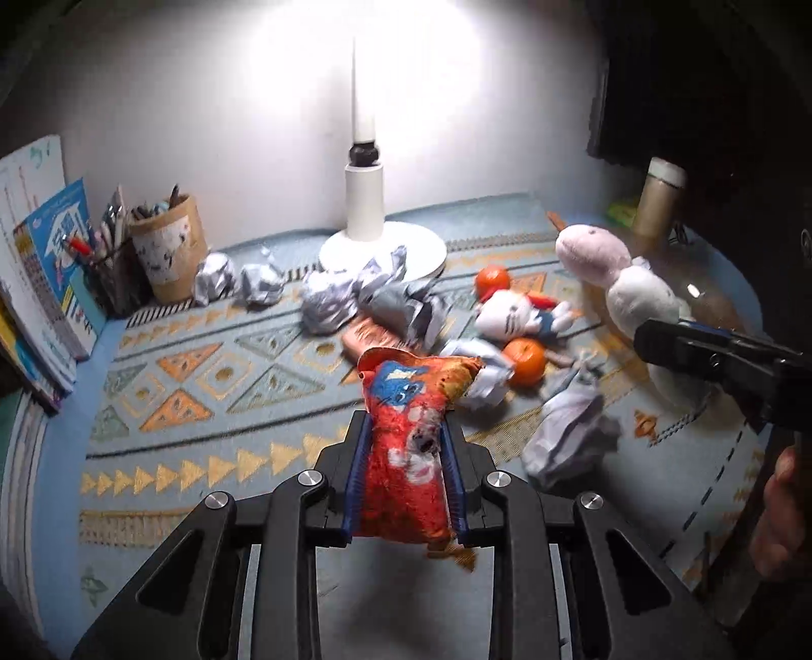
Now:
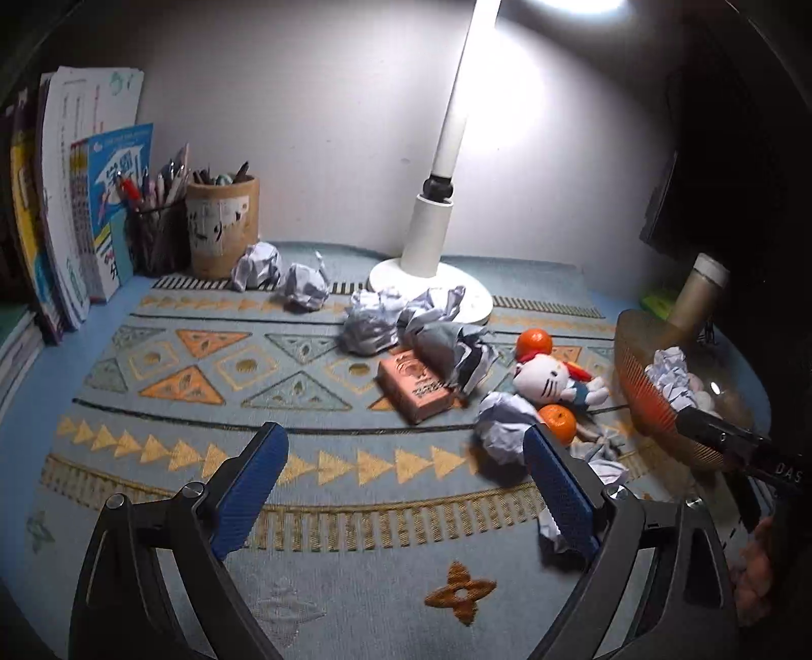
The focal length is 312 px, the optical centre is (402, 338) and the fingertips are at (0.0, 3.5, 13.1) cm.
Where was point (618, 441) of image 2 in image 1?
[596, 362]
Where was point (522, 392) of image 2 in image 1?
[484, 334]
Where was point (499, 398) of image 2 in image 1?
[455, 347]
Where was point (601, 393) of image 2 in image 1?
[567, 318]
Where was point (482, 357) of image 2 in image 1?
[434, 310]
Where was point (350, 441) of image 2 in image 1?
[330, 419]
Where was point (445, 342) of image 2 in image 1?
[394, 304]
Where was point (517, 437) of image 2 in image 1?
[483, 380]
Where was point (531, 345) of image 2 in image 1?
[489, 283]
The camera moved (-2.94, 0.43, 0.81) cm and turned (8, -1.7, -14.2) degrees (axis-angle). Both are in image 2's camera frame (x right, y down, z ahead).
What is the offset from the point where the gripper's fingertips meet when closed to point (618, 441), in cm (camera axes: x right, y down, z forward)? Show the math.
Match in image 1: (596, 362)
Lens distortion: too large to triangulate
Estimated depth: about 22.6 cm
Right of the camera: about 20.0 cm
Down from the camera: about 9.5 cm
Offset = (right, down, depth) - fingertips = (20.0, 9.5, 22.6) - (0.0, 3.5, 13.1) = (20.0, 6.0, 9.5) cm
If I closed now, would that point be between the fingertips? no
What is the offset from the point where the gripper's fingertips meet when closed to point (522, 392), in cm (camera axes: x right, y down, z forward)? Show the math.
Match in image 1: (484, 334)
Lens distortion: too large to triangulate
Estimated depth: about 26.1 cm
Right of the camera: about 10.7 cm
Down from the camera: about 4.8 cm
Offset = (right, down, depth) - fingertips = (10.7, 4.8, 26.1) - (0.0, 3.5, 13.1) = (10.7, 1.3, 13.0) cm
If I closed now, would that point be between the fingertips? no
